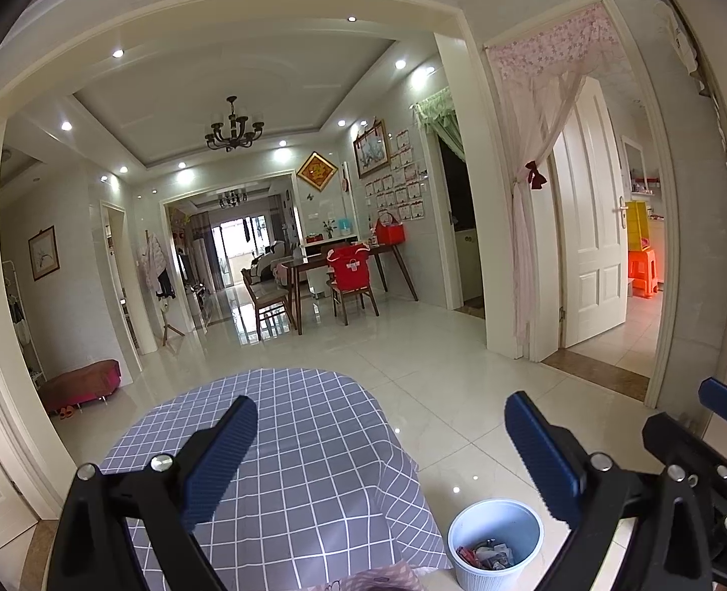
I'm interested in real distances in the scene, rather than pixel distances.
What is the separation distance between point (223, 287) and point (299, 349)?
3.230 m

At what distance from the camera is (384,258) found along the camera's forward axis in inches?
173.20

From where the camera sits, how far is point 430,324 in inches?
115.50

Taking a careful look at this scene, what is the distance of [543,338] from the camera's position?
1814 millimetres

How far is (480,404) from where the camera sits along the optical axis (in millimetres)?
1541

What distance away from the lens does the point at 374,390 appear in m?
1.926

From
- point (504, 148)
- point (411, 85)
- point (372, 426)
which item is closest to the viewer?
point (372, 426)

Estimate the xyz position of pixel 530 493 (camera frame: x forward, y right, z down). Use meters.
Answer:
(0.867, 0.627, 0.751)

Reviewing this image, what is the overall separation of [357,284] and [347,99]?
2.521 metres

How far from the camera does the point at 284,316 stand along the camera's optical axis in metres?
4.179

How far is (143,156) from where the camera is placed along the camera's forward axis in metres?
3.480

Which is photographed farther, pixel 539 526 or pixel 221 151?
pixel 221 151

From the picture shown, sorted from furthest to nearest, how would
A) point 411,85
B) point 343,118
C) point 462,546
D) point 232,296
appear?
point 232,296 > point 343,118 > point 411,85 > point 462,546

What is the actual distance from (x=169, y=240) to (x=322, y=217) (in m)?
2.706

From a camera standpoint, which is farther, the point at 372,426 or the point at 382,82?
the point at 382,82

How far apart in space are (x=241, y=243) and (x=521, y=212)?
198.83 inches

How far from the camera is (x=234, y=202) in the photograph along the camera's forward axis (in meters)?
5.270

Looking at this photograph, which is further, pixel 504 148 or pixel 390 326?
pixel 390 326

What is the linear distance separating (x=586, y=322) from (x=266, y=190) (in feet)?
17.947

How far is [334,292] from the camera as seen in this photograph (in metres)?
4.174

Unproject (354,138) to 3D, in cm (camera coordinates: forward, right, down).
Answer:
(450.4, -16.7, -251.7)

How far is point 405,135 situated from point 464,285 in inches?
74.70

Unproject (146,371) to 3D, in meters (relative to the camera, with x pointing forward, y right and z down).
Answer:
(2.978, -2.653, 0.881)
